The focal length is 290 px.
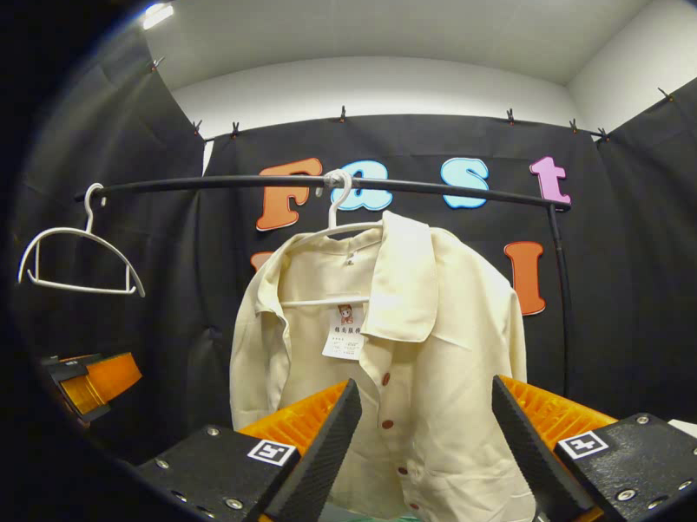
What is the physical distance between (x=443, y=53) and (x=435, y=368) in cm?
292.5

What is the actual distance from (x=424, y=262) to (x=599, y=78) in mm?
3005

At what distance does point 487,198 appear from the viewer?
445 mm

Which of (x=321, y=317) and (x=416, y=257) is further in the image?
(x=321, y=317)

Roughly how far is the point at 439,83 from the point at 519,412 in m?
2.699

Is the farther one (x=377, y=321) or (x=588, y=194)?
(x=588, y=194)

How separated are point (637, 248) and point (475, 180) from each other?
91.7 cm

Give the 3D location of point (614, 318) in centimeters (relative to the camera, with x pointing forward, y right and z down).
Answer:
(79.3, 115.5, 31.9)

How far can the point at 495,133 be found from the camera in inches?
42.57

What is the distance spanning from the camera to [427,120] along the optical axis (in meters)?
1.155

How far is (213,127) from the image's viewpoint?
6.018ft

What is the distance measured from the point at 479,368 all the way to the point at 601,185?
1.434 metres

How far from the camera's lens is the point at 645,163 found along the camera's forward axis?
26.33 inches

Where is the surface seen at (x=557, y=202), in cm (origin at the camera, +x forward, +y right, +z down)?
(45.0, 43.0, -14.3)

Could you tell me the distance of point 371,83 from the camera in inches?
76.35

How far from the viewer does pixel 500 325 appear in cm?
21.5

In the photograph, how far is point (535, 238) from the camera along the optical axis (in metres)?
0.955

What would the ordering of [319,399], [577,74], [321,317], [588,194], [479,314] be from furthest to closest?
[577,74] → [588,194] → [321,317] → [479,314] → [319,399]

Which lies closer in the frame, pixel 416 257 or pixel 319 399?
pixel 319 399

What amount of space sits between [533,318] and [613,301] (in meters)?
0.469

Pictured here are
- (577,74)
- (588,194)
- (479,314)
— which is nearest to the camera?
(479,314)

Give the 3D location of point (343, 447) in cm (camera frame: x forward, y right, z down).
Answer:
(10.6, -1.0, 10.1)

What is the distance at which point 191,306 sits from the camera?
98.2cm
